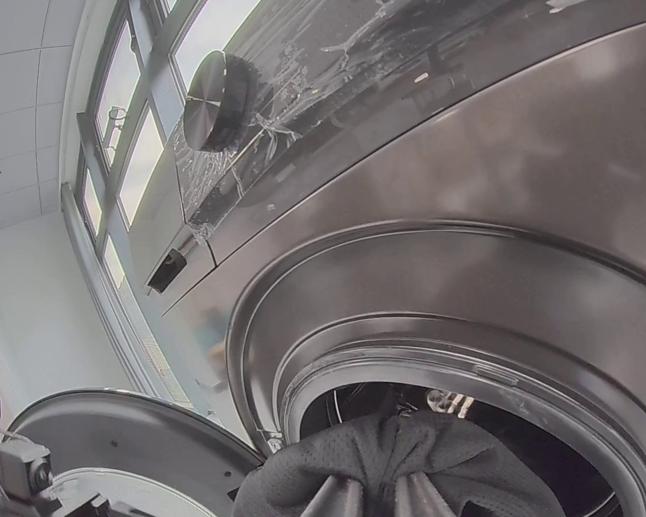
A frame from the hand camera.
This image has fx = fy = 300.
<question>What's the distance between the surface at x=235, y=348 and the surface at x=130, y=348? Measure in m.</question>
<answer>Approx. 3.744m.</answer>
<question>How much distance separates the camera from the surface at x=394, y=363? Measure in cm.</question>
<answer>Approx. 15.7cm.</answer>
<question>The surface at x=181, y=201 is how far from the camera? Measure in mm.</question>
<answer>Approx. 231mm.</answer>
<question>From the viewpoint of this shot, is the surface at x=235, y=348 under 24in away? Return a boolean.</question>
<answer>True</answer>
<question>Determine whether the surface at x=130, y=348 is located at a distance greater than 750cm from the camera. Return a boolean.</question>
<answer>False</answer>
